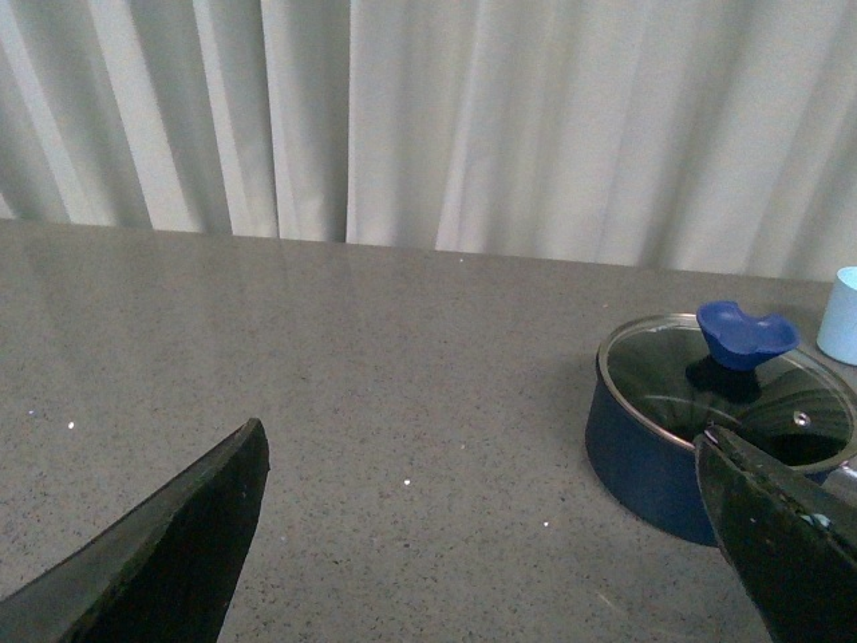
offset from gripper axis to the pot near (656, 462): 13.7 cm right; 17.3 cm down
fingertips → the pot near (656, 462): 28.1 cm
